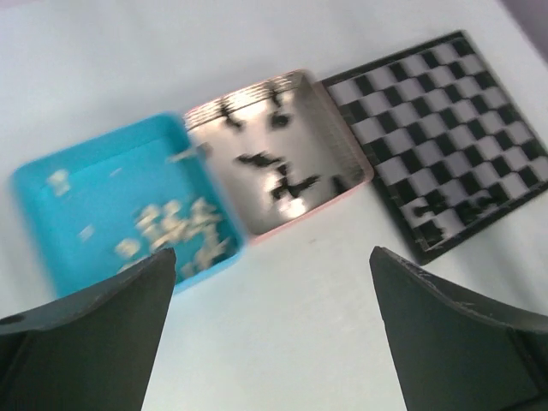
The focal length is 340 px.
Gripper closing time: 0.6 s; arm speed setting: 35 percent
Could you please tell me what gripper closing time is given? The gripper closing time is 0.6 s.
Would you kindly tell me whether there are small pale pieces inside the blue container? Yes, there are.
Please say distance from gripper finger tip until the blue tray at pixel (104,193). around 319 millimetres
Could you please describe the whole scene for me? A blue tray holding small pale pieces sits beside a greyish metallic tray holding small dark pieces, and a black-and-grey checkered board lies to the right with a few dark pieces on it. They all rest on a light surface, and two dark gripper fingers reach in from the bottom of the view.
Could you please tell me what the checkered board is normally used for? Playing board games such as chess
